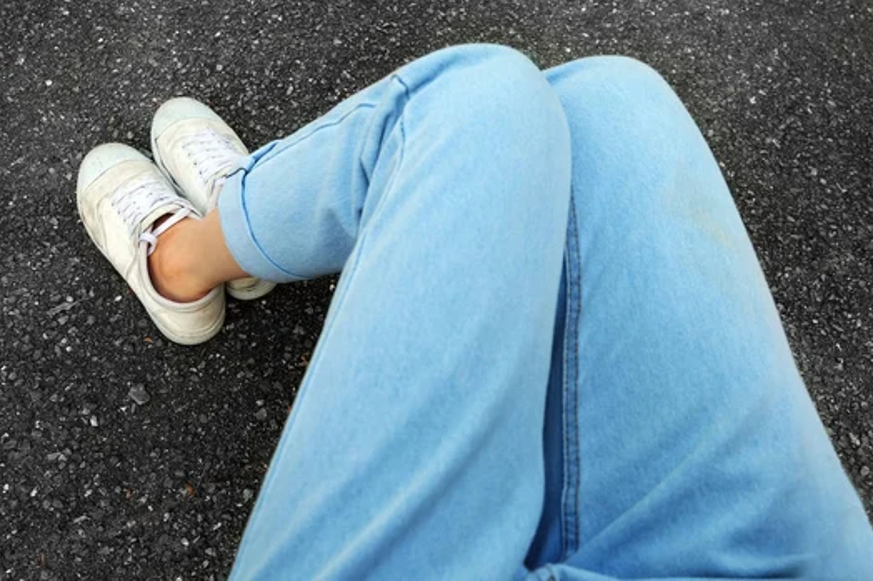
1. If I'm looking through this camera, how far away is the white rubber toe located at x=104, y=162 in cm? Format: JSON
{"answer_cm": 123.8}
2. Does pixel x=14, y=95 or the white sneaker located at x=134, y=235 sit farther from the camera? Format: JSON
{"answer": "pixel x=14, y=95"}
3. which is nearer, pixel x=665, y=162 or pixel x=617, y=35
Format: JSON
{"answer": "pixel x=665, y=162"}
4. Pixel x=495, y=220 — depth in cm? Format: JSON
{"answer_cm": 79.1}
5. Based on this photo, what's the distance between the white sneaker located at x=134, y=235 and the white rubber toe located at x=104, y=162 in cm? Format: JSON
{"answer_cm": 13.6}
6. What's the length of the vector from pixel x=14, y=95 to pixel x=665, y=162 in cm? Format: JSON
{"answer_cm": 82.5}
